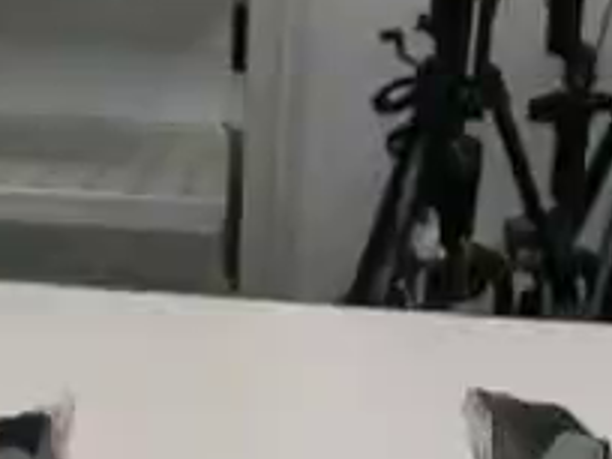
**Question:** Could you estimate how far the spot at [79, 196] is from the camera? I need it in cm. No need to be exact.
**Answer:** Looks like 112 cm.

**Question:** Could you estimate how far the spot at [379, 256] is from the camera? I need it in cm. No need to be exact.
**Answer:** Looks like 146 cm.

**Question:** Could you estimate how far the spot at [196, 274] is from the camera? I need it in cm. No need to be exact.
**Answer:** Looks like 150 cm.

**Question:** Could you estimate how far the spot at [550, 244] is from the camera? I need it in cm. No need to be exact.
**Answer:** Looks like 123 cm.

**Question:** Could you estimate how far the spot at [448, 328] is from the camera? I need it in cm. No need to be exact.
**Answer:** Looks like 64 cm.

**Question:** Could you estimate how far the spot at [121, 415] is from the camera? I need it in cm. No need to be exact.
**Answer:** Looks like 50 cm.

